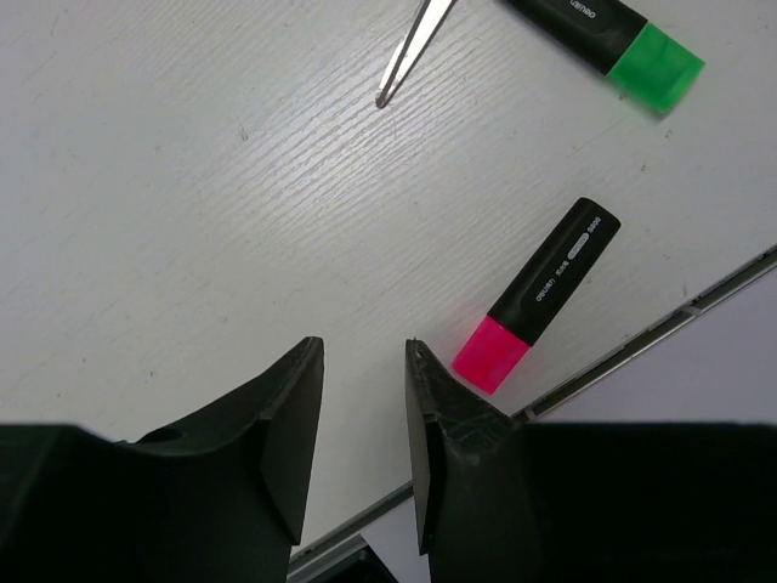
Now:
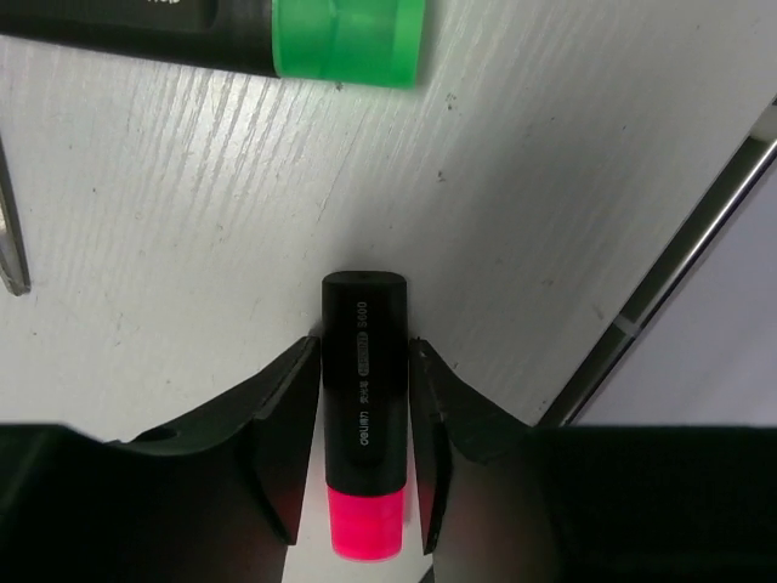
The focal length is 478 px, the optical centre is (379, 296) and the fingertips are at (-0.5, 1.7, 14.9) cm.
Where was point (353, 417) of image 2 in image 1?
[545, 279]
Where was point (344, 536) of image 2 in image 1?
[473, 355]
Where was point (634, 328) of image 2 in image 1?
[699, 312]
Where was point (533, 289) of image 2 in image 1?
[657, 257]
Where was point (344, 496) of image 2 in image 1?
[496, 324]
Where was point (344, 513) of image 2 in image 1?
[486, 337]
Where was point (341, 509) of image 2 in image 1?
[486, 334]
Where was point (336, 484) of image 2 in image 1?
[496, 314]
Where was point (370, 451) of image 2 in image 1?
[538, 307]
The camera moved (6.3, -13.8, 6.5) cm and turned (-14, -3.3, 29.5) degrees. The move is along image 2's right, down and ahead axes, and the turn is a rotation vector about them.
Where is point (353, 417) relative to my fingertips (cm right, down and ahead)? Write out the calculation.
In image 1: (545, 279)
Lens distortion: small
With the camera's turn undone = (545, 279) rotated by (14, 3.3, -29.5) degrees = (523, 67)
Disparity in y = 67 − 417 = -350 px
Pixels from centre = 67 − 296 = -229 px
Depth = (focal length × move down − pixels from centre × move ahead) ÷ disparity = (478 × (-13.8) − (-229) × 6.5) ÷ (-350) = (-6596.4 − (-1488.5)) ÷ (-350) = -5107.9 ÷ (-350) = 14.6 cm
Right of the camera = (x − centre x) × depth ÷ focal length = (353 − 379) × 14.6 ÷ 478 = -0.8 cm
Down from the camera = (y − centre y) × depth ÷ focal length = (417 − 296) × 14.6 ÷ 478 = 3.7 cm
Offset = (right, down, depth) − fingertips = (-0.8, 3.7, 14.6) − (-0.5, 1.7, 14.9) = (-0.3, 2.0, -0.3) cm
Would the fingertips close on that exact spot? maybe
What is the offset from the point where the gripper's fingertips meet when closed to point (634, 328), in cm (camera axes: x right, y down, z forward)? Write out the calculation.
In image 1: (699, 312)
Lens distortion: small
With the camera's turn undone = (699, 312) rotated by (14, 3.3, -29.5) degrees = (694, 9)
Disparity in y = 9 − 328 = -319 px
Pixels from centre = 9 − 296 = -287 px
Depth = (focal length × move down − pixels from centre × move ahead) ÷ disparity = (478 × (-13.8) − (-287) × 6.5) ÷ (-319) = (-6596.4 − (-1865.5)) ÷ (-319) = -4730.9 ÷ (-319) = 14.8 cm
Right of the camera = (x − centre x) × depth ÷ focal length = (634 − 379) × 14.8 ÷ 478 = 7.9 cm
Down from the camera = (y − centre y) × depth ÷ focal length = (328 − 296) × 14.8 ÷ 478 = 1.0 cm
Offset = (right, down, depth) − fingertips = (7.9, 1.0, 14.8) − (-0.5, 1.7, 14.9) = (8.4, -0.7, -0.1) cm
Would the fingertips close on that exact spot? no
